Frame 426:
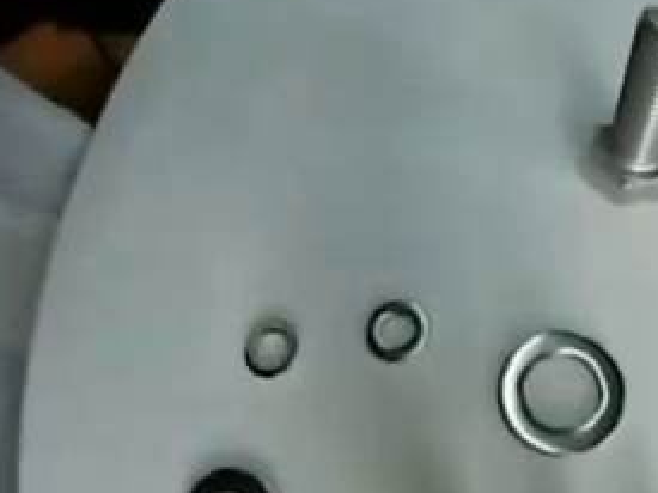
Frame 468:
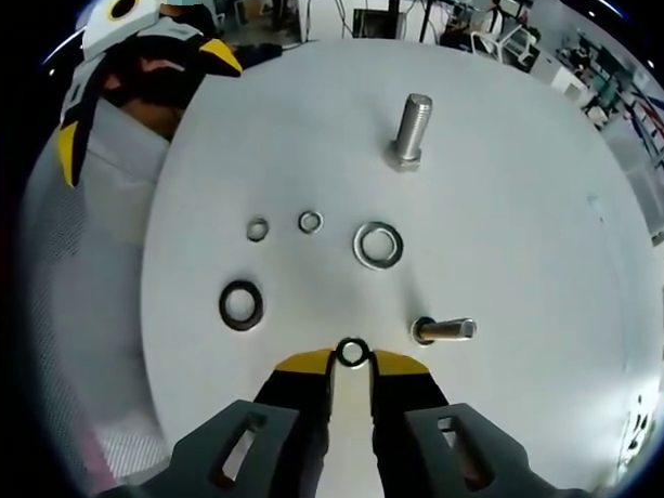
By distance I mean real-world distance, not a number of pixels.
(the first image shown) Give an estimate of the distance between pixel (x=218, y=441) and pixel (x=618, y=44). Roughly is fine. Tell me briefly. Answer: The estimated distance from pixel (x=618, y=44) to pixel (x=218, y=441) is 23 cm.
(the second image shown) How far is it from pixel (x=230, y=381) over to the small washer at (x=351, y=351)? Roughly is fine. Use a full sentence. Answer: From pixel (x=230, y=381) to the small washer at (x=351, y=351) it is 9 cm.
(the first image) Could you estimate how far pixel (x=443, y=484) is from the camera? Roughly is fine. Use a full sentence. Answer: Seen from the camera, pixel (x=443, y=484) lies at a depth of 12 cm.
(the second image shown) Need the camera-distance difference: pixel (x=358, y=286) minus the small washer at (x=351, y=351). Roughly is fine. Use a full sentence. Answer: Pixel (x=358, y=286) is farther from the camera than the small washer at (x=351, y=351) by 3 cm.
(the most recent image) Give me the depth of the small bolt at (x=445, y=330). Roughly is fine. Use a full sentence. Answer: The distance between the camera and the small bolt at (x=445, y=330) comes out to 10 cm.
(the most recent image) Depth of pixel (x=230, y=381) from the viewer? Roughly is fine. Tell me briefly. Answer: By my estimate, pixel (x=230, y=381) is 13 cm from the camera.
